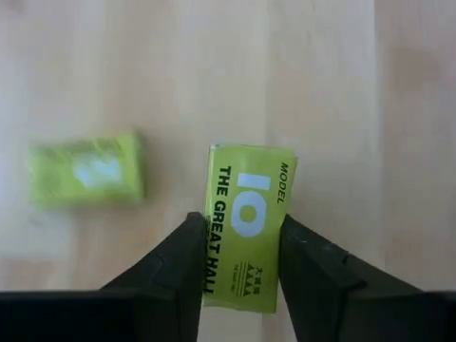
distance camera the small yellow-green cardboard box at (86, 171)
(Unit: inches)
Approximately 5.2 in.
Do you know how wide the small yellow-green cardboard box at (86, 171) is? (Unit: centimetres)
roughly 2.6 cm
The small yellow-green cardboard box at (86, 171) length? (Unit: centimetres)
5.0 cm end to end.
